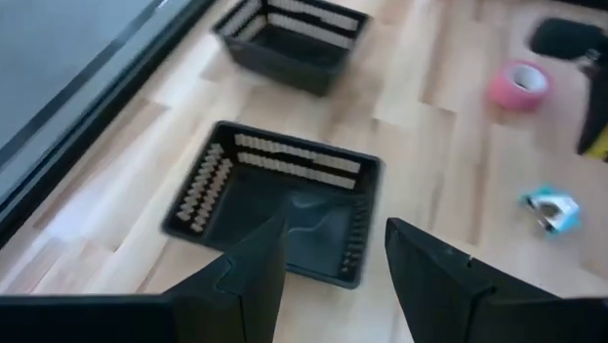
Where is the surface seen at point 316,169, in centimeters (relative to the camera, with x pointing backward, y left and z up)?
(-29.5, -1.2, 0.2)

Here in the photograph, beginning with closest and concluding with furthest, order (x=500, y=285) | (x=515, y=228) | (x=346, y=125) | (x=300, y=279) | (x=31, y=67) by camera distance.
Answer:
(x=500, y=285)
(x=300, y=279)
(x=515, y=228)
(x=346, y=125)
(x=31, y=67)

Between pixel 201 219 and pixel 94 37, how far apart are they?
1987mm

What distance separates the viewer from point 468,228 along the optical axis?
0.296 metres

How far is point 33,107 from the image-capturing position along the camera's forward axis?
1504mm

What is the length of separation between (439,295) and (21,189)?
1.216 ft

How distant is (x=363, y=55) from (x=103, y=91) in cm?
31.4

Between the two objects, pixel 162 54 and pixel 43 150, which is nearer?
pixel 43 150

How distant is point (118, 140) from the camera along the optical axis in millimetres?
345

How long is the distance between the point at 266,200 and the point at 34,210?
22.3 centimetres

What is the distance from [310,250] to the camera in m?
0.284

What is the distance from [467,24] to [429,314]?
488mm

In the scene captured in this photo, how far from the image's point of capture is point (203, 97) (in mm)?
376

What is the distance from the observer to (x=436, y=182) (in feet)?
1.051

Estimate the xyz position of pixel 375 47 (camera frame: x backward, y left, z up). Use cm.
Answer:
(-42.0, -9.5, 16.5)

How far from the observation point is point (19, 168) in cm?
31.3

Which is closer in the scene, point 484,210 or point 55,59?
point 484,210

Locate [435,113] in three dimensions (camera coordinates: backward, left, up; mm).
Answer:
(-364, -153, 67)

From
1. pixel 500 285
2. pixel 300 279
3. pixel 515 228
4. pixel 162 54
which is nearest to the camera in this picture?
pixel 500 285

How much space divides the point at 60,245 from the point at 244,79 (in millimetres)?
255

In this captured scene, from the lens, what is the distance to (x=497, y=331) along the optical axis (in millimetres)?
52

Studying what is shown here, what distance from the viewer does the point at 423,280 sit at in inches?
3.06

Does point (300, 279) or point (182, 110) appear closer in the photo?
point (300, 279)
